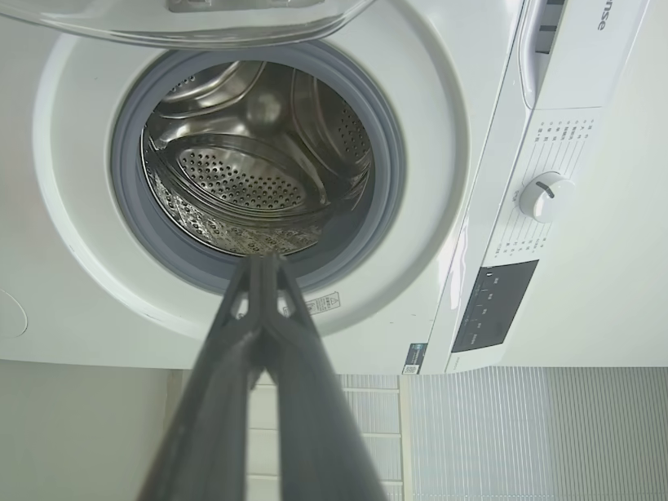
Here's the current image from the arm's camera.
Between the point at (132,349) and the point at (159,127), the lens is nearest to the point at (159,127).
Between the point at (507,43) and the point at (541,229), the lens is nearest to the point at (507,43).
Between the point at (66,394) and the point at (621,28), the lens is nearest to the point at (621,28).
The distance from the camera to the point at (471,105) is 43 cm.
